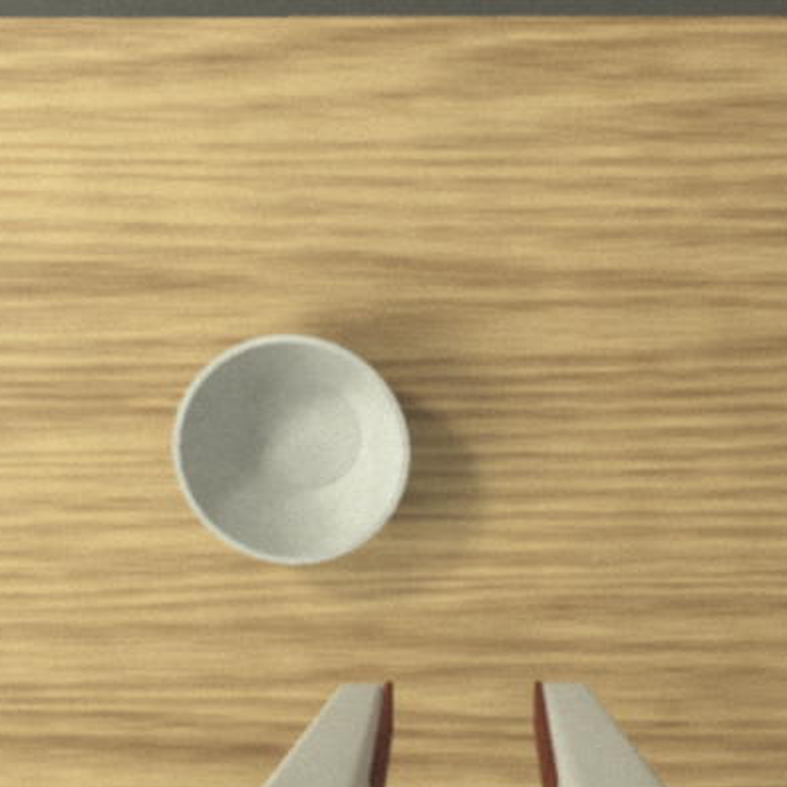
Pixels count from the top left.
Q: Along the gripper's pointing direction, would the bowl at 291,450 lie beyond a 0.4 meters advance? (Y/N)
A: N
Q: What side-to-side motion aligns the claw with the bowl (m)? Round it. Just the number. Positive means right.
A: -0.08
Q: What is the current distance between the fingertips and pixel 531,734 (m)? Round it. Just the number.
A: 0.32
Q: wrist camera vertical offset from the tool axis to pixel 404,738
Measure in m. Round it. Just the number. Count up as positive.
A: -0.18
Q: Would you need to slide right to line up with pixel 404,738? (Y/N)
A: N
